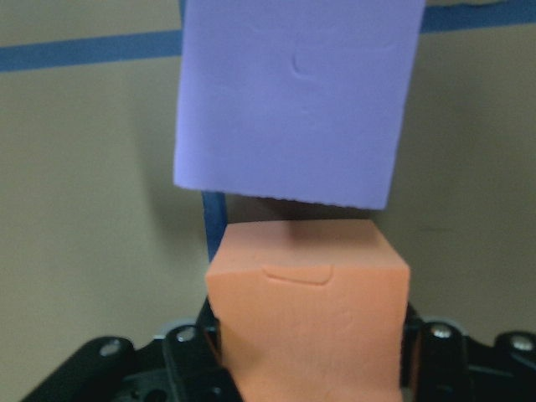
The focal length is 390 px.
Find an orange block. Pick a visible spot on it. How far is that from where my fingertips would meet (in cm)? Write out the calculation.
Where the fingertips would meet: at (303, 294), depth: about 15.9 cm
Orange block: at (307, 295), depth: about 10.7 cm
Forward = object depth - fingertip depth = 10.7 - 15.9 = -5.2 cm
Right of the fingertips: about -0.3 cm
Down from the fingertips: about -1.3 cm
Total distance = sqrt(forward^2 + right^2 + down^2) = sqrt((-5.2)^2 + (-0.3)^2 + (-1.3)^2) = 5.4 cm
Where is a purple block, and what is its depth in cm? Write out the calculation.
Position in the image: (293, 92)
Edges: (180, 83), (404, 105)
Apparent size = sqrt((404 - 180)^2 + (105 - 83)^2) = 225 px
Physical size: about 5.7 cm
Depth = focal length * physical size / apparent size = 390 * 5.7 / 225 = 9.9 cm
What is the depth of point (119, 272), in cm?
17.9
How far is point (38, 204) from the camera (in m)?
0.17
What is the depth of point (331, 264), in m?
0.11
